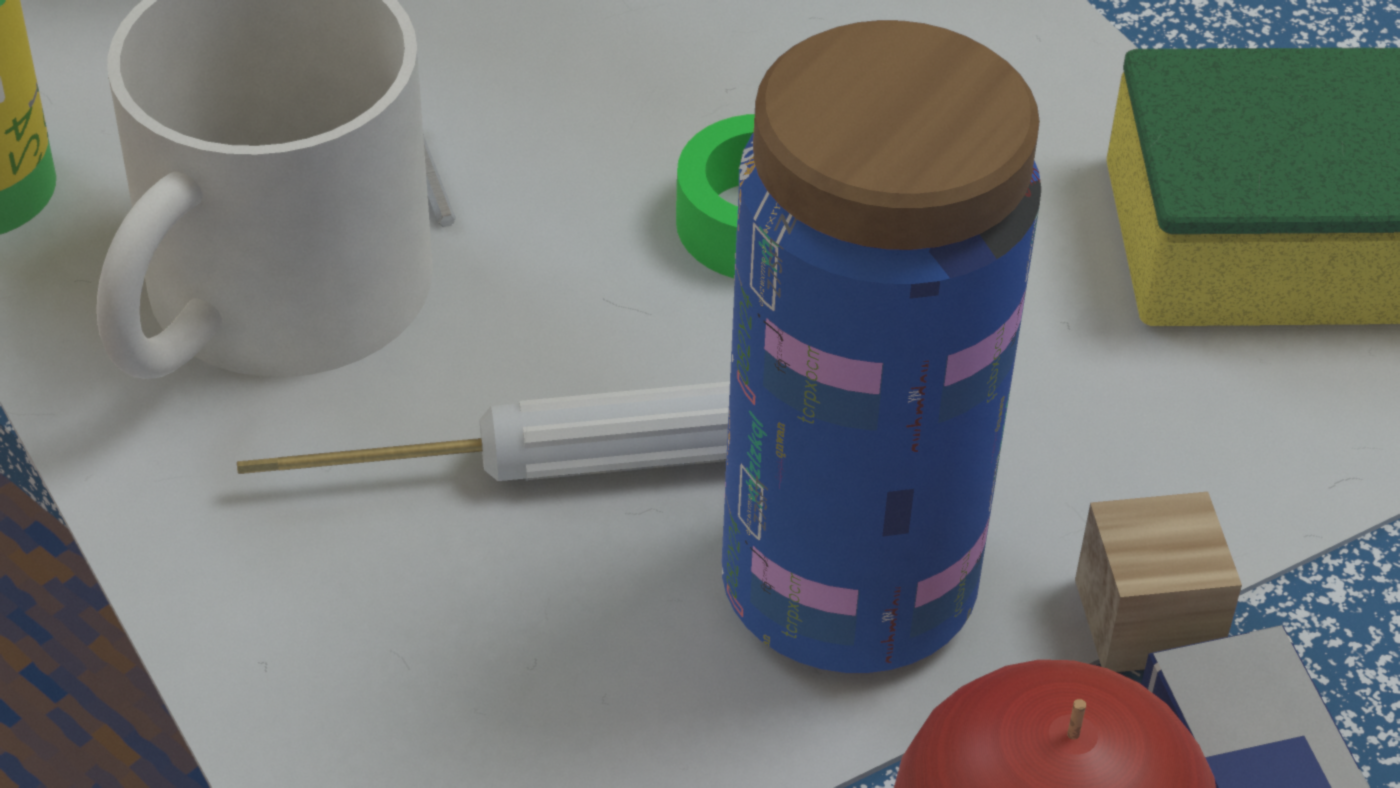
Input: Which has the larger depth value, the mug near <266, 216> or the jar near <874, 339>?
Output: the mug
Input: What's the distance from my viewpoint to the block near <1155, 577>, in inches? Round it.
Output: 24 inches
Input: Give me the range from the camera to the screwdriver near <570, 436>. Give it in inches. Round it.
Output: 25 inches
Input: Please determine how far apart the point at <1143, 581> and the point at <665, 718> are. Give it in inches. Round it.
Output: 4 inches
